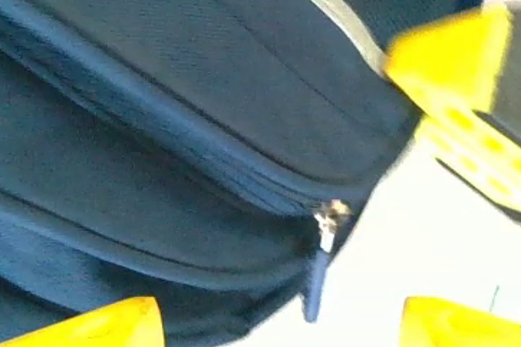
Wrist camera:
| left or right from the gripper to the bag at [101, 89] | Left |
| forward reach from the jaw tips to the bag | 4.7 cm |
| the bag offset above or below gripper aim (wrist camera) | Up 2.3 cm |
